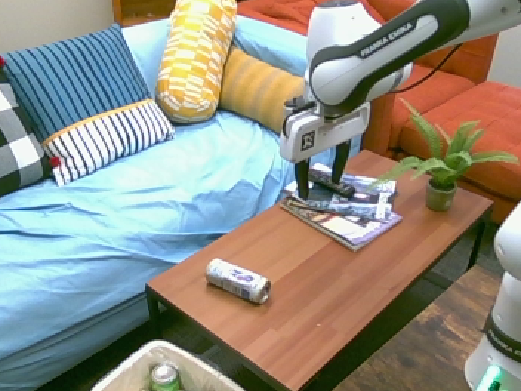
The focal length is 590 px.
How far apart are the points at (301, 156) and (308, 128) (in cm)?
5.1
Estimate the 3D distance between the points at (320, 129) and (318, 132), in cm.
0.6
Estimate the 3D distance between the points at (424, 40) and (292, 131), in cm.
29.2
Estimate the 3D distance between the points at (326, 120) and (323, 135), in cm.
2.9
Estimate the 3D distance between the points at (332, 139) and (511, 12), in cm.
39.8
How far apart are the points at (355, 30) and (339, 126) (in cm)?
19.0
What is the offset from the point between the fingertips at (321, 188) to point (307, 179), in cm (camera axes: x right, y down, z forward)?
-3.3, -1.3, -6.0
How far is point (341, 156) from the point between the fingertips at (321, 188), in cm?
7.1
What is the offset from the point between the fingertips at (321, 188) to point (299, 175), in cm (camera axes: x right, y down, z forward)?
-4.6, -2.2, -5.5
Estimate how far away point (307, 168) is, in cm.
104.3
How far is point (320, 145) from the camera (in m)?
1.028
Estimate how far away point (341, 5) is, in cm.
89.7
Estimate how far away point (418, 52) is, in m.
0.747
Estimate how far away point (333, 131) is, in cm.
103.5
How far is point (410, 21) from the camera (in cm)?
73.6
